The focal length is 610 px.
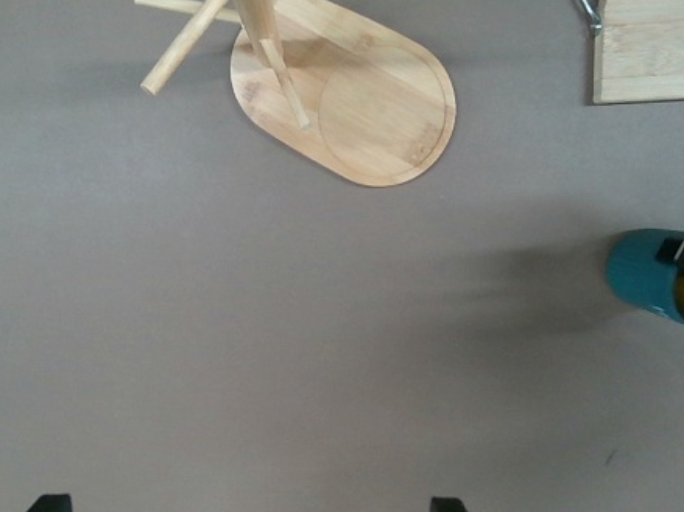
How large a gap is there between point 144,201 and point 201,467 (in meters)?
0.29

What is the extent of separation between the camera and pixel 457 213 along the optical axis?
0.61 meters

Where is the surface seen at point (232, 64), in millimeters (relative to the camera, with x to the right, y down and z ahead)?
(-103, -179, 572)

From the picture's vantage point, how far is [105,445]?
613 mm

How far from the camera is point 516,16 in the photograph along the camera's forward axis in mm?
592

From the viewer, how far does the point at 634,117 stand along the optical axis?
60.9cm

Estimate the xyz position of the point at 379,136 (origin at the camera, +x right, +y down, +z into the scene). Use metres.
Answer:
(0.034, -0.112, 0.586)

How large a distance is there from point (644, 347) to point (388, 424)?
0.27m

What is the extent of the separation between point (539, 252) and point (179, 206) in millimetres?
359

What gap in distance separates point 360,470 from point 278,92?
39.4 cm

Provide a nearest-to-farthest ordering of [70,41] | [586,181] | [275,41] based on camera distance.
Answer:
[275,41] → [70,41] → [586,181]

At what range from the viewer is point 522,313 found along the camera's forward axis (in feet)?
2.04

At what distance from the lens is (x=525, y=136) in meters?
0.60

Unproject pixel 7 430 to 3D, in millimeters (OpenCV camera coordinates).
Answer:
(-360, 187, 605)

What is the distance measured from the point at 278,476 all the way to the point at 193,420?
109 millimetres

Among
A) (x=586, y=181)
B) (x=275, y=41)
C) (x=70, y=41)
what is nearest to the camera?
(x=275, y=41)

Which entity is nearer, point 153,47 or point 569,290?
point 153,47

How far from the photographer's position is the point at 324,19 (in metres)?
0.57

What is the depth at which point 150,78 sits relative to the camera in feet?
1.06

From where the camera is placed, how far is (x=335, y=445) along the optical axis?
62.7 cm

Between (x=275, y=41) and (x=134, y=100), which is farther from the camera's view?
(x=134, y=100)

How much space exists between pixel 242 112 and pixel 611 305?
413 mm

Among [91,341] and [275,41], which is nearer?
[275,41]
